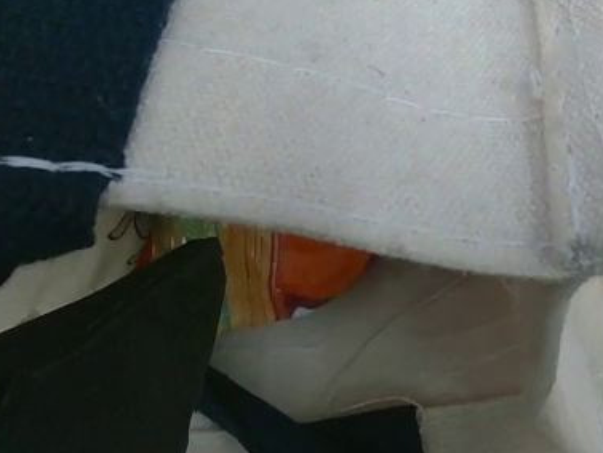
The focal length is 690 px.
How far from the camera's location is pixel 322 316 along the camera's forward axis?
22.6 centimetres

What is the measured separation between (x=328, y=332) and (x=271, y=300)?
1.06 inches

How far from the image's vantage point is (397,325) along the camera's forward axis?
0.220 metres

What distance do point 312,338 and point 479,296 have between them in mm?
54

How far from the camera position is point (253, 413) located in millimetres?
205

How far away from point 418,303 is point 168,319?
0.371 feet

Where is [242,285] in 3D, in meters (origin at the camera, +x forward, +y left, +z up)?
(0.202, 0.016, -0.016)

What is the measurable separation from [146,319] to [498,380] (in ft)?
0.421

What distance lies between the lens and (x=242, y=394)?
0.211 m

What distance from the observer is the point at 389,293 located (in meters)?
0.225

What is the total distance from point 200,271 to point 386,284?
3.82 inches

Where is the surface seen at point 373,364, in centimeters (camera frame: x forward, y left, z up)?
(21.8, -2.3, -4.3)

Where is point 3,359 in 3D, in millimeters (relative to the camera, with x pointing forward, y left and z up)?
(92, 36, -16)

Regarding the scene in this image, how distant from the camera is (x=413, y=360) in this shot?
216 millimetres

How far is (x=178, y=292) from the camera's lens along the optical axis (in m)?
0.130

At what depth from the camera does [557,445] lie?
0.198m

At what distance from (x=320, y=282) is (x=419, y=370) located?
0.041m

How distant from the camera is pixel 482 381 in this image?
0.209 m
